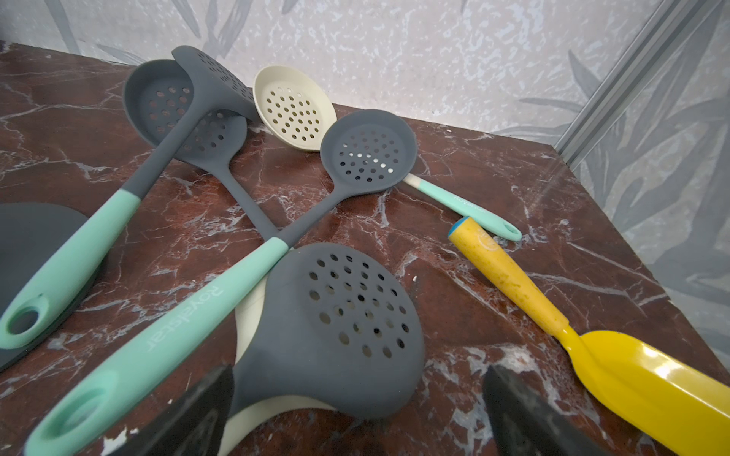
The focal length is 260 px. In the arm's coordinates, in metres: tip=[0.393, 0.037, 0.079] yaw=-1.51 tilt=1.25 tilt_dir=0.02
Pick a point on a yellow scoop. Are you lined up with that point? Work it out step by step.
Yellow scoop: at (652, 390)
Going straight down, the gripper lands at: (350, 395)
Gap right in the image ≈ 0.192 m
Gap up in the image ≈ 0.017 m
Image right, in the arm's axes = (cos(yaw), sin(yaw)) = (cos(-1.51), sin(-1.51)) = (0.061, -0.998)
Image up, in the arm's axes = (-sin(yaw), cos(yaw)) = (0.998, 0.061)
Move = gap right · image right + gap up · image up = 0.192 · (0.061, -0.998) + 0.017 · (0.998, 0.061) = (0.029, -0.191) m
New position = tip + move = (0.393, 0.037) + (0.029, -0.191) = (0.422, -0.154) m
Length of the move = √(0.029² + (-0.191)²) = 0.193 m
Lined up (within 0.02 m)? 0.193 ≥ 0.02, so no
